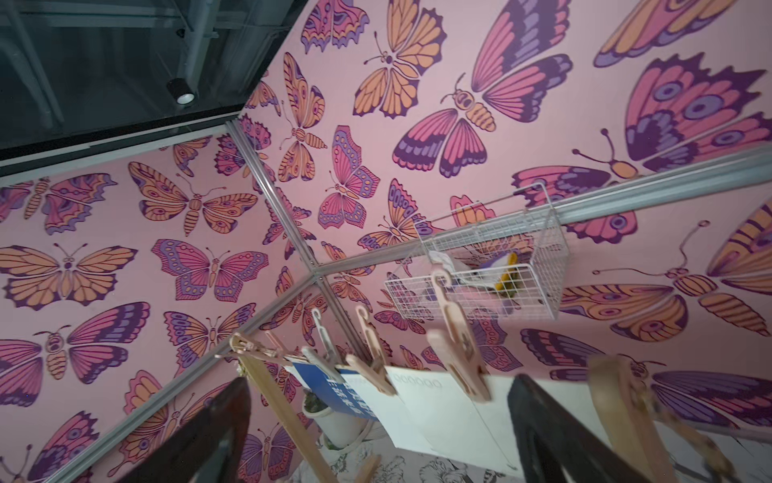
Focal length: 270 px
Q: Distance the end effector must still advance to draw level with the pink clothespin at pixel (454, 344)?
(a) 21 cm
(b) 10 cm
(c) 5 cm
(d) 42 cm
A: (c) 5 cm
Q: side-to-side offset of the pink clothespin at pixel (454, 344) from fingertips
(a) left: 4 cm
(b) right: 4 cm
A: (b) right: 4 cm
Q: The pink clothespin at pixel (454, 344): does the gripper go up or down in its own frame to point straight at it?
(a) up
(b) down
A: (b) down
